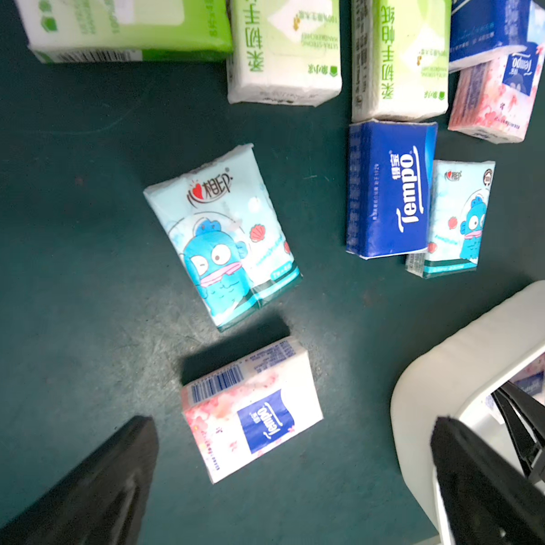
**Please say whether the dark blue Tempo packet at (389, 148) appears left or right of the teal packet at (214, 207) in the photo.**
right

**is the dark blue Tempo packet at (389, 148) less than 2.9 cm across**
nope

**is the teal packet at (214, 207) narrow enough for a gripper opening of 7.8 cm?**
yep

